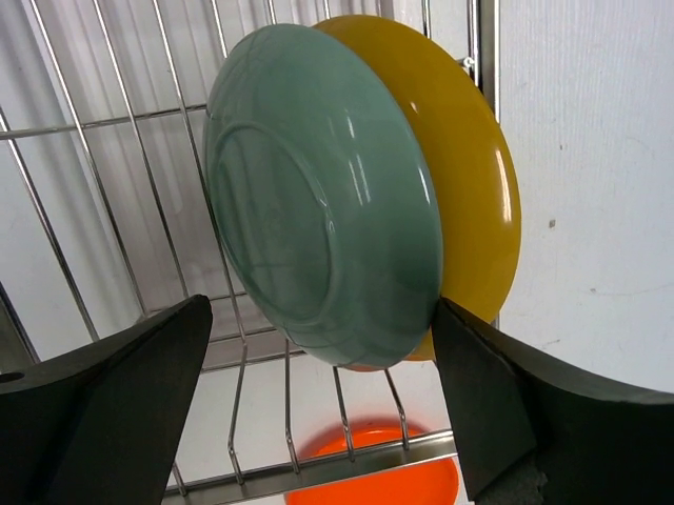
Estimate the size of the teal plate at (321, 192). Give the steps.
Actual span ≈ 13.1 cm
Edge pixels: (273, 25), (371, 366)
Span in the image = sqrt((371 - 273)^2 + (366 - 25)^2) = 355 px
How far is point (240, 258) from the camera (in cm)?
18.9
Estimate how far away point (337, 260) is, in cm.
13.9
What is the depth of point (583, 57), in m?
0.264
